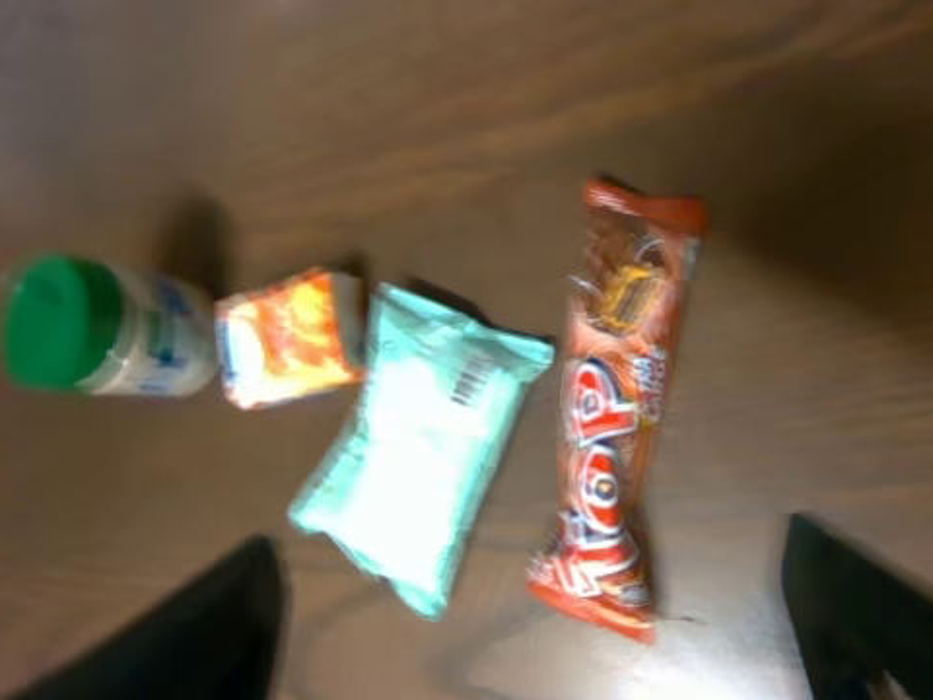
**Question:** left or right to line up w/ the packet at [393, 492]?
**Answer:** Left

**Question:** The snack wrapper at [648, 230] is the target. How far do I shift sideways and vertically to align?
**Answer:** 2.0 inches to the right; 0.3 inches up

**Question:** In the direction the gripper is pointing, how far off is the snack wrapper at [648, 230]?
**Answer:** Approximately 7.1 inches

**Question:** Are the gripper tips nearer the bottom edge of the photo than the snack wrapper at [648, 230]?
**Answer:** Yes

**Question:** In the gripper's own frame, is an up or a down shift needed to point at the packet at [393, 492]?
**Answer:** Down

